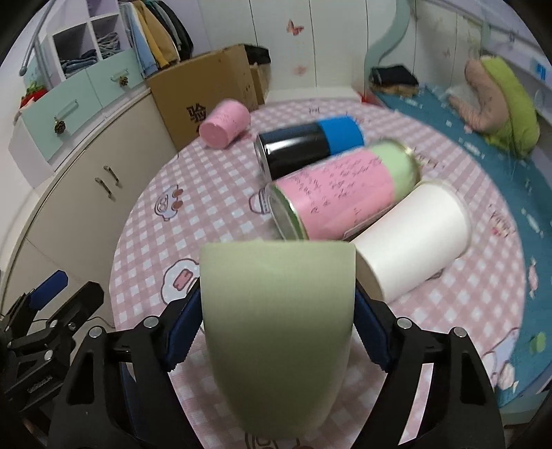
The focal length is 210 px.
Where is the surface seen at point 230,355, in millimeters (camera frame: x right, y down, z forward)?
(-20, 59, 82)

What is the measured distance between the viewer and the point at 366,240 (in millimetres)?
127

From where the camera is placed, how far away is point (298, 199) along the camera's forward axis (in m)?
0.135

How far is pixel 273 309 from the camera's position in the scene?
0.079 meters

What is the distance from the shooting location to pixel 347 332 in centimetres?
8.4

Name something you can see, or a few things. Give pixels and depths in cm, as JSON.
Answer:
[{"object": "white cup", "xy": [410, 242], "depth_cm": 11.1}, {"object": "pale green cup", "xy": [277, 321], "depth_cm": 7.8}, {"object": "black-and-blue can", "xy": [310, 145], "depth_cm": 19.1}, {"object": "pink cup", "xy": [224, 124], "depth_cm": 28.6}, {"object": "pink-and-green can", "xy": [341, 193], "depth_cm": 13.5}]

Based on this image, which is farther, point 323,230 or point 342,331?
point 323,230

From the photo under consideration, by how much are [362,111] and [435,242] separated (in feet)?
1.093

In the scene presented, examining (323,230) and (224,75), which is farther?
(224,75)

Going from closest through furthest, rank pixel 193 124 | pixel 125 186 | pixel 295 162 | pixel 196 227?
pixel 295 162, pixel 196 227, pixel 125 186, pixel 193 124

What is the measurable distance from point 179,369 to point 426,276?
0.201m

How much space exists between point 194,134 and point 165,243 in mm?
950

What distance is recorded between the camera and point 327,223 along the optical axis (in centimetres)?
13.0

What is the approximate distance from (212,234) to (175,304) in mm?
136

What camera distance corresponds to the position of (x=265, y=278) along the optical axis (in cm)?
8.1

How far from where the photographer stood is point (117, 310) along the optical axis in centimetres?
17.0

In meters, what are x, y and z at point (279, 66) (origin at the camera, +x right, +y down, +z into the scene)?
(0.029, -1.125, 1.211)

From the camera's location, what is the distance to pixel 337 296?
82 mm
